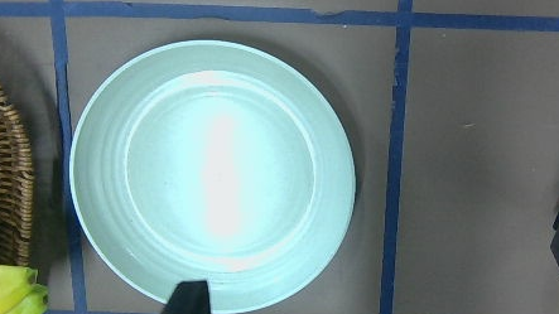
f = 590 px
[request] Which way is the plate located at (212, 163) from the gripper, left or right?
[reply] left
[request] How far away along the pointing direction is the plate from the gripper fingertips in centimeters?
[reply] around 26.2 centimeters
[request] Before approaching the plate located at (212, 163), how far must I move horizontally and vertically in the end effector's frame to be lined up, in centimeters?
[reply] left by 11.2 centimeters, down by 2.6 centimeters
